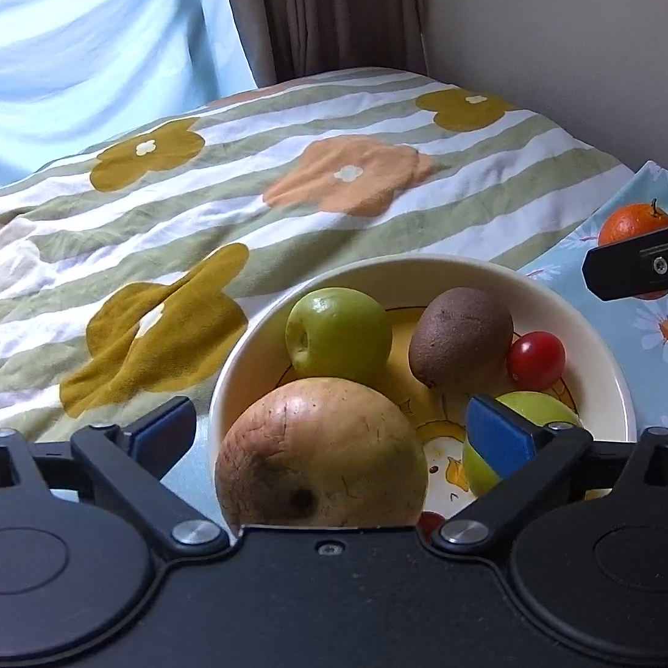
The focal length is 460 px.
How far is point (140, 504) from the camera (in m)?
0.067
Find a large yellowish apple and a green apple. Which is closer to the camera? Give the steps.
Large yellowish apple: at (322, 451), depth ≈ 12.2 cm
Green apple: at (339, 333), depth ≈ 21.1 cm
Comparison: 12.2 < 21.1
Answer: large yellowish apple
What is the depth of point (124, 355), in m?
0.515
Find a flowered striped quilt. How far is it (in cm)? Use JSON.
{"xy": [99, 286], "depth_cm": 62.8}
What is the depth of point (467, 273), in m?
0.253
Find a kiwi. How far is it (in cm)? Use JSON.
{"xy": [464, 333], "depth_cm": 21.4}
